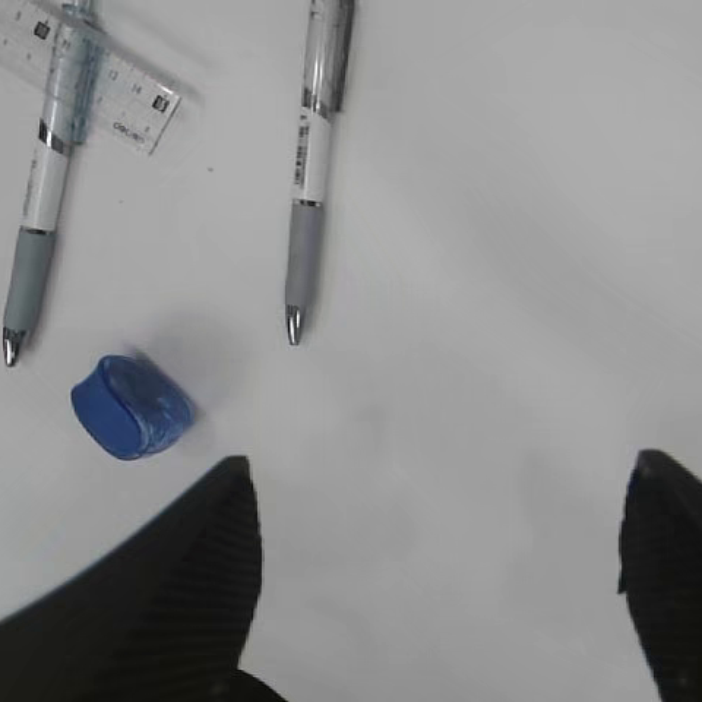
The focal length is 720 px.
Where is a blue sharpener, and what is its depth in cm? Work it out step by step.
Pixel: (130, 408)
Opposite edges: (94, 370), (170, 447)
Apparent size = √((170 - 94)² + (447 - 370)²) = 108 px
Physical size ≈ 3.9 cm
Distance = focal length · physical size / apparent size = 720 · 3.9 / 108 = 26.0 cm
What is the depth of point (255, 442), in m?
0.292
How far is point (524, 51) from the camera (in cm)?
26.7
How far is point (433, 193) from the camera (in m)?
0.275
